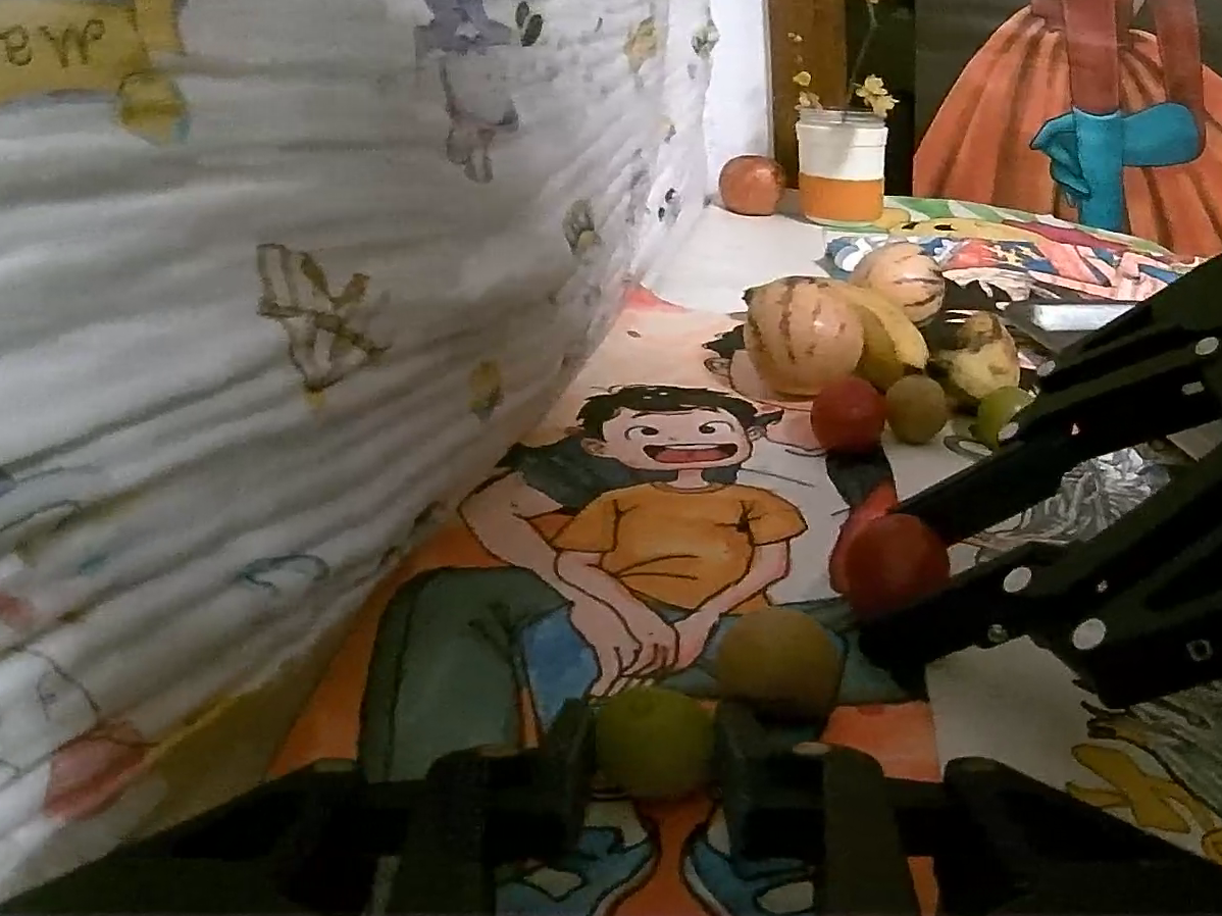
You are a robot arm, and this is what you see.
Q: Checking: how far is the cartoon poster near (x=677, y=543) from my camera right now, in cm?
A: Roughly 23.3 cm from the viewpoint.
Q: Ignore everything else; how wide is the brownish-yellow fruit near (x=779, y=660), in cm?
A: 2.8 cm or so.
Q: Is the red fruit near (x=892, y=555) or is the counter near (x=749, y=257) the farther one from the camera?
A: That's the counter.
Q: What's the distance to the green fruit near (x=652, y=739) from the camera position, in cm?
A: 14.3 cm.
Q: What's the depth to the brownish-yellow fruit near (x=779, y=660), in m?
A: Around 0.159 m.
